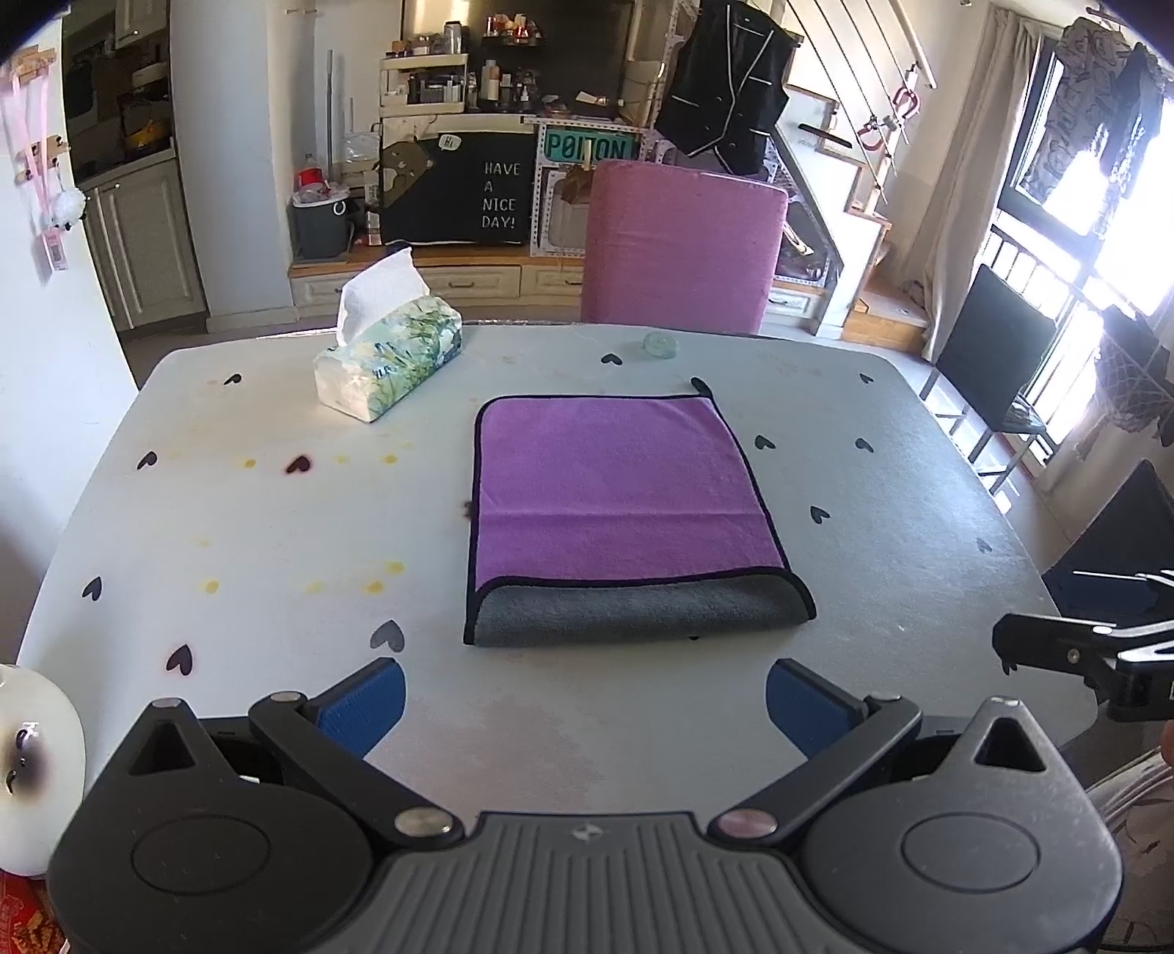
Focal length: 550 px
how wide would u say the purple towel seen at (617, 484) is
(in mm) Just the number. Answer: 293
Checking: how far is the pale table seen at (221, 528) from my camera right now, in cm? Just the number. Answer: 43.9
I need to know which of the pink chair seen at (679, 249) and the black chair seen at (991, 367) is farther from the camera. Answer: pink chair
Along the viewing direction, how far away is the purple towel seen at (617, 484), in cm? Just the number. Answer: 53.1
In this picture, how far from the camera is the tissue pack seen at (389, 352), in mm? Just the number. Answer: 532
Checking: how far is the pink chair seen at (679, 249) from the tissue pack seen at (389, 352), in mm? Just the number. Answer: 1590
